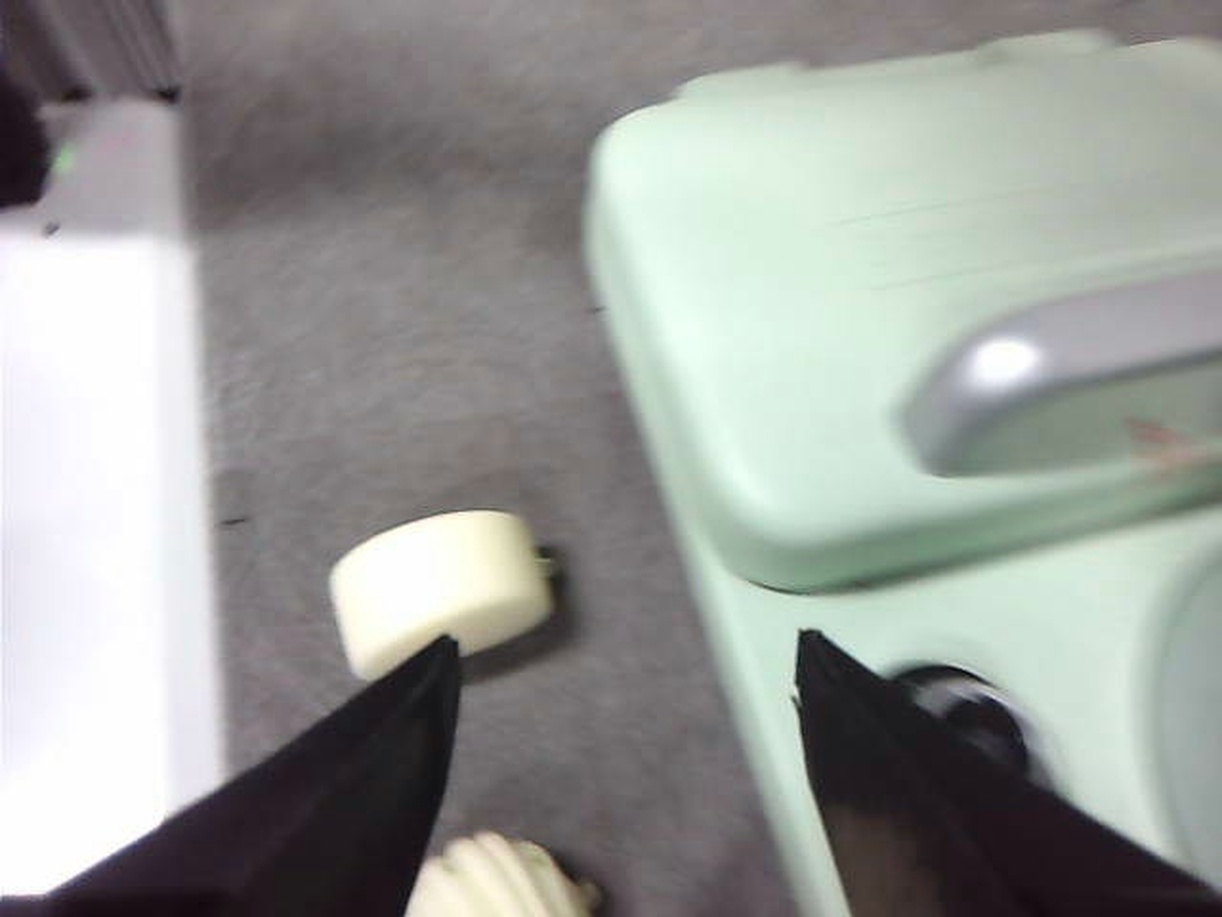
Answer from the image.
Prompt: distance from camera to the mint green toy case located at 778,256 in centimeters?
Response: 25.2 centimetres

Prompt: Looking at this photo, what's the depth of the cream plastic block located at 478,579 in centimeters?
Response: 25.8 centimetres

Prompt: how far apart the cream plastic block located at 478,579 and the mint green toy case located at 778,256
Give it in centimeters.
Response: 13.0 centimetres

